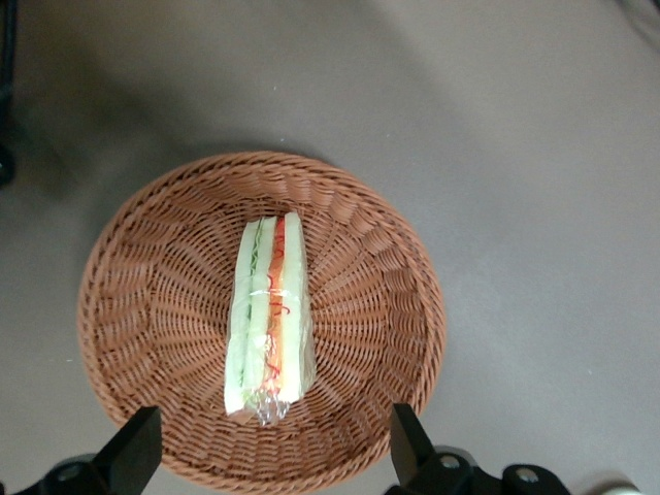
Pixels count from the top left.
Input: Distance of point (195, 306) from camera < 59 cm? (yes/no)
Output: yes
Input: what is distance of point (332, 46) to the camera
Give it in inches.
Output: around 13.3 in
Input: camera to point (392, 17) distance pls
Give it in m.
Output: around 0.334 m
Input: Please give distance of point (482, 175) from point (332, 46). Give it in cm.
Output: around 17.2 cm
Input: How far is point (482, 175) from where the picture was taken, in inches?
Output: around 14.1 in
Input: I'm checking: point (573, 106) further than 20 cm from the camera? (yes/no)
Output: yes
